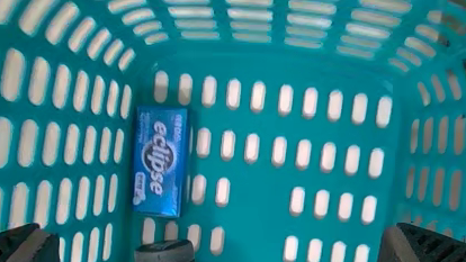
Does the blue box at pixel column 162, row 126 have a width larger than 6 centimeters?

No

